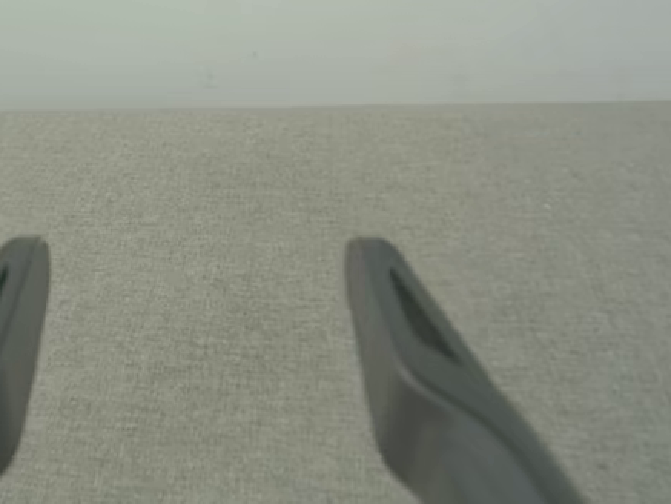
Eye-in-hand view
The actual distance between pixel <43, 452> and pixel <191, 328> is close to 7.5cm.
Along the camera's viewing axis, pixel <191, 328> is 29.8cm out.
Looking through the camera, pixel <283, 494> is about 24.6cm away.
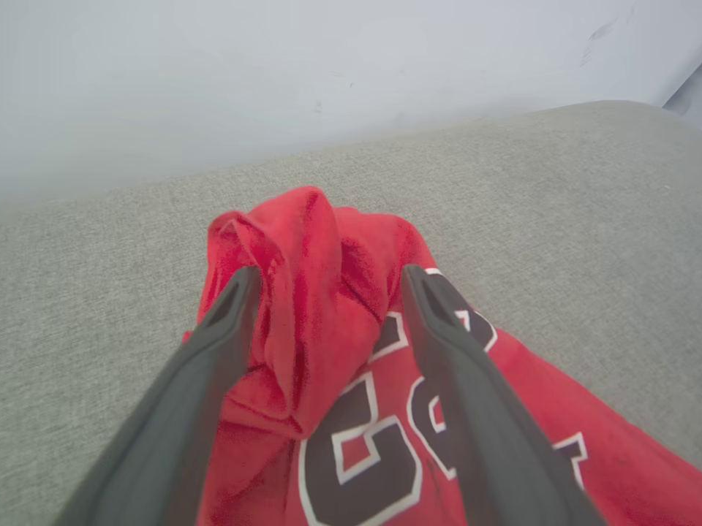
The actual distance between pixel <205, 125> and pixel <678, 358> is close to 42.3cm.
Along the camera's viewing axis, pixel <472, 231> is 24.7cm out.
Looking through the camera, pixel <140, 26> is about 26.8cm away.
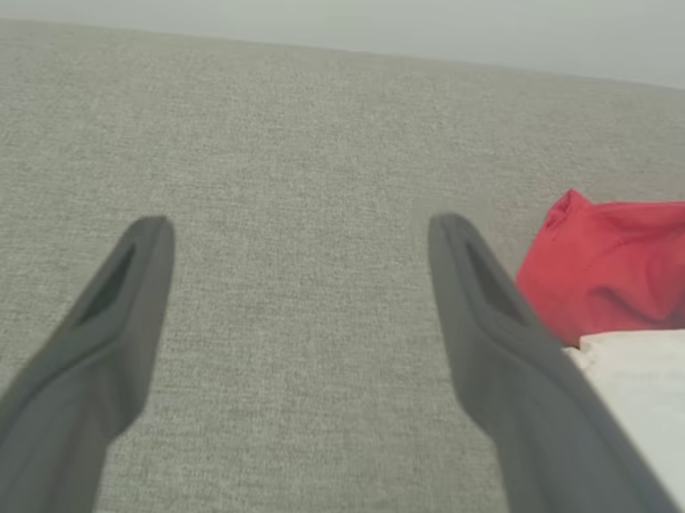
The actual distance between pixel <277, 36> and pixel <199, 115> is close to 29.9cm.
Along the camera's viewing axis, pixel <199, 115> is 36.5cm out.
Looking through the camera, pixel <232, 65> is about 43.4cm away.
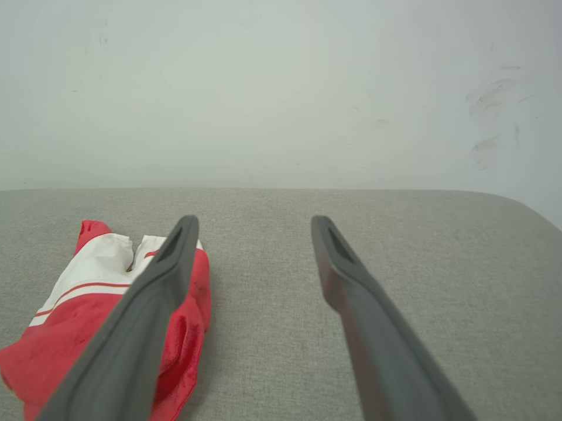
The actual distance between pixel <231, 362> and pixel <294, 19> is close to 53.7cm.
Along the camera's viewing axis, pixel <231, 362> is 23.2cm out.
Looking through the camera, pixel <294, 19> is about 49.7cm away.
